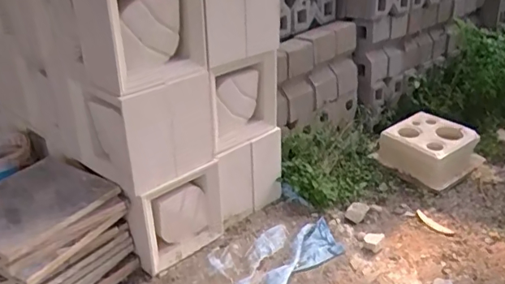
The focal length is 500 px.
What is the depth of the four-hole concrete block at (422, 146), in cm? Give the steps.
Endpoints: (386, 128), (471, 171)
Physical size ≈ 28.5 cm
Apparent size = √((471 - 386)² + (171 - 128)²) = 95 px
Depth = focal length × physical size / apparent size = 500 × 28.5 / 95 = 150.0 cm
